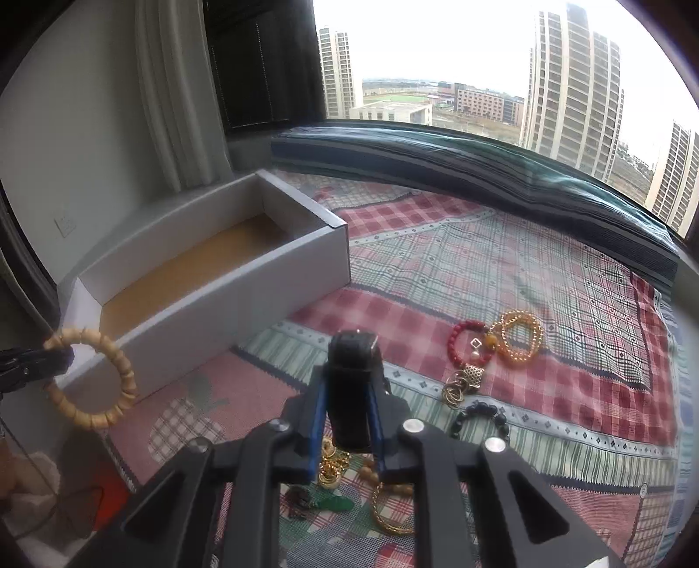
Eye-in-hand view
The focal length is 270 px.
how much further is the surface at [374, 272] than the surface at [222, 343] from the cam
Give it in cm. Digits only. 9
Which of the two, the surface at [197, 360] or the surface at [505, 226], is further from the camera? surface at [505, 226]
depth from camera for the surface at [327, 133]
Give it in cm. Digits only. 62
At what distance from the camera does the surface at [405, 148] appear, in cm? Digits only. 53
